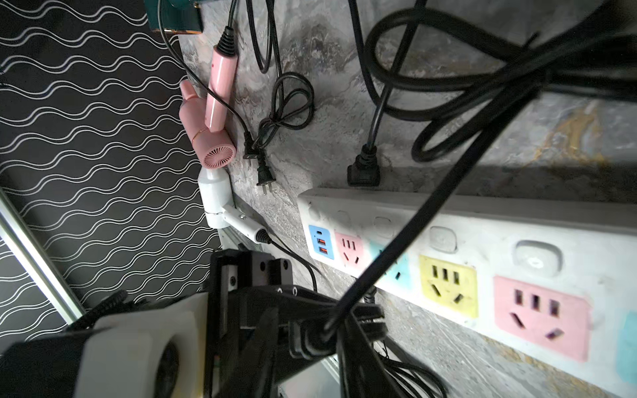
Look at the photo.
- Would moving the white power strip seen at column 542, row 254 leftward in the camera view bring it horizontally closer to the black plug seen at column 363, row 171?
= yes
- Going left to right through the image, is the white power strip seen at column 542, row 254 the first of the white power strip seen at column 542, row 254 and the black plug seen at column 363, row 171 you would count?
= no
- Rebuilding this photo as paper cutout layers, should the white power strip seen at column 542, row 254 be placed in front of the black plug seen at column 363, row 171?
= yes
